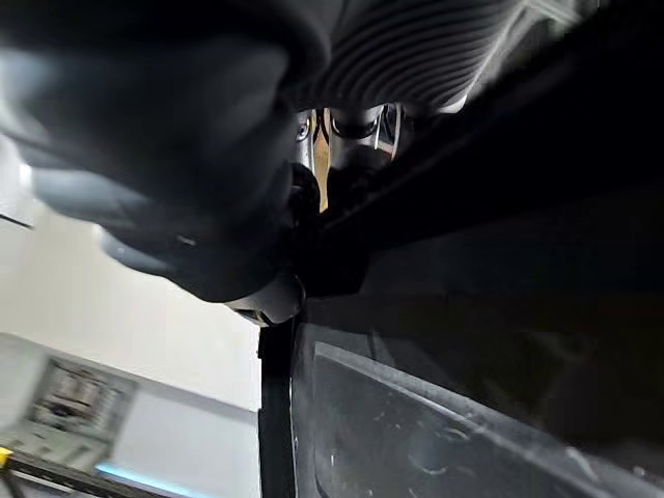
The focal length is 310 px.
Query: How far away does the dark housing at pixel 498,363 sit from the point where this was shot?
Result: From the viewpoint of this photo, the dark housing at pixel 498,363 is 6.8 centimetres away.
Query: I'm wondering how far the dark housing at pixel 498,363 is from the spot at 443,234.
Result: The distance of the spot at 443,234 from the dark housing at pixel 498,363 is about 3.0 centimetres.
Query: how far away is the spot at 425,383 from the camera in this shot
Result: The depth of the spot at 425,383 is 8.6 centimetres.
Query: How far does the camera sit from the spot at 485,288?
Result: The camera sees the spot at 485,288 at a depth of 6.8 centimetres.
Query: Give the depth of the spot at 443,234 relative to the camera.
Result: The distance between the lens and the spot at 443,234 is 7.2 centimetres.
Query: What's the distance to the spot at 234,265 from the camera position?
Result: The image puts the spot at 234,265 at a depth of 7.7 centimetres.
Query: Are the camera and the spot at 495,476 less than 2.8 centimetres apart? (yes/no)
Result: No.
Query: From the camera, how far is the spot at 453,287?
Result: Measured from the camera, the spot at 453,287 is 7.3 centimetres away.
